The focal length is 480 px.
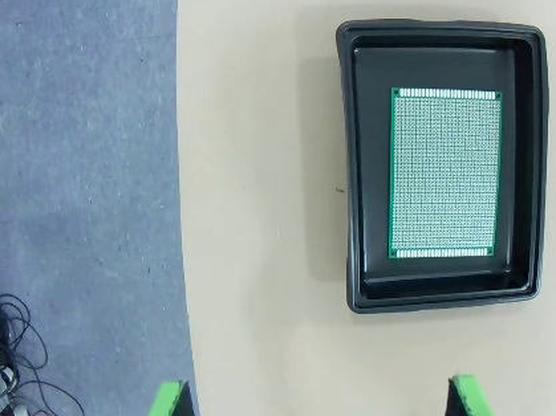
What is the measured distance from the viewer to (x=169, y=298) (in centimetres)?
131.9

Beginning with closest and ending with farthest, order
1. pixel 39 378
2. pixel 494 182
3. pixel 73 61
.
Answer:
1. pixel 494 182
2. pixel 73 61
3. pixel 39 378

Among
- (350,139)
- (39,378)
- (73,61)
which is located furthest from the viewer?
(39,378)

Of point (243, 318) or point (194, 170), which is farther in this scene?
point (243, 318)

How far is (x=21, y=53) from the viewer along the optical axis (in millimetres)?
1201

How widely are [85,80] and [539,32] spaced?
1192 millimetres

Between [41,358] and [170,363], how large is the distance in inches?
18.51

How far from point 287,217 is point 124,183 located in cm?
102.1

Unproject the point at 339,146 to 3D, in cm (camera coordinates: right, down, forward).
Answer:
(4.1, -4.2, 32.2)

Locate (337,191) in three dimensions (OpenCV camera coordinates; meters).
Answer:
(0.041, -0.012, 0.328)

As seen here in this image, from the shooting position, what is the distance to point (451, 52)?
0.301m

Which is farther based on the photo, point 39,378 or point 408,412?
point 39,378

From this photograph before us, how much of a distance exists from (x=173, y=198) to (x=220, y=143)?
3.150 feet

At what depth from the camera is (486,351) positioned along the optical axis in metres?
0.346

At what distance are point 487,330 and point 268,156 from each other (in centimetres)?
21.5

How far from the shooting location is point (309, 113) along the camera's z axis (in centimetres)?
31.9

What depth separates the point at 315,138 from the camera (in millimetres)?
322

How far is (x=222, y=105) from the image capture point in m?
0.322

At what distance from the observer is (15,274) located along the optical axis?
135.0 centimetres

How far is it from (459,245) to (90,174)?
3.756ft

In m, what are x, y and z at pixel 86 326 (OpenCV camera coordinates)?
(-0.594, 0.354, 1.365)

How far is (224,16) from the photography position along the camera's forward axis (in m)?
0.309

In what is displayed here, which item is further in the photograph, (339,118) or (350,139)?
(339,118)
